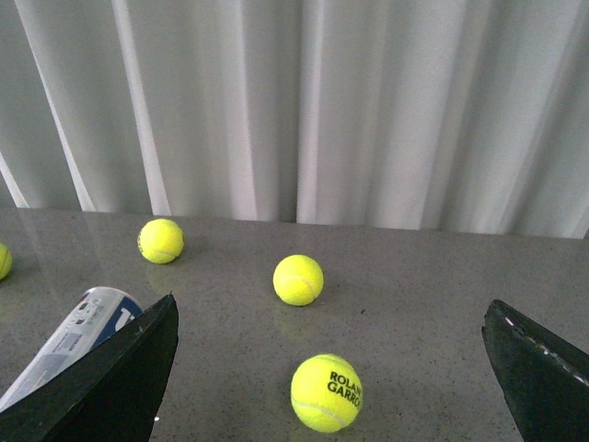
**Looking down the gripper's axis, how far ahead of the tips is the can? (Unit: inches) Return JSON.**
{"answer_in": 6.4}

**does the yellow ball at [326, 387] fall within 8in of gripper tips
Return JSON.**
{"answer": false}

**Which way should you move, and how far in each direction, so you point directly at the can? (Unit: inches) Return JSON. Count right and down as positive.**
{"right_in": -6.8, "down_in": 6.0}

